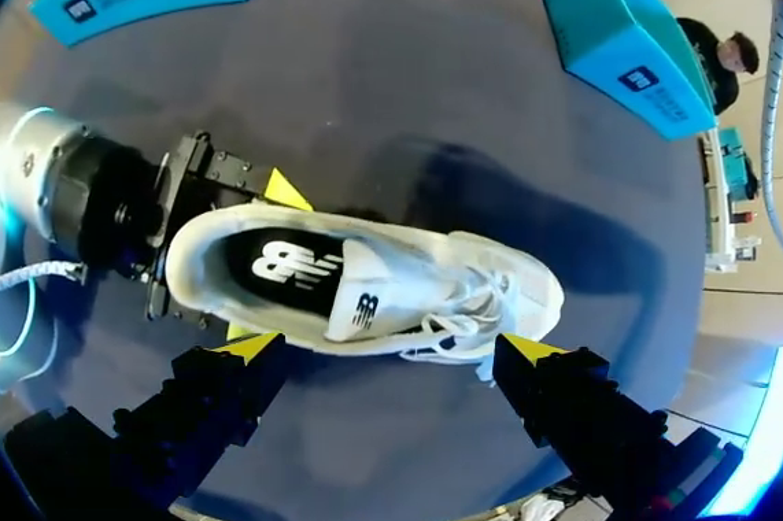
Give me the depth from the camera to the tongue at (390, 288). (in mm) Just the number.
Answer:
140
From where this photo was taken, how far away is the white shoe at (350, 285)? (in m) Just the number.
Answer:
0.13
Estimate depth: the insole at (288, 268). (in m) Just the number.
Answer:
0.18
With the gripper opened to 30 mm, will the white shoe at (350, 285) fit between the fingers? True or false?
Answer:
False.
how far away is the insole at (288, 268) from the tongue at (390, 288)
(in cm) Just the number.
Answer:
8
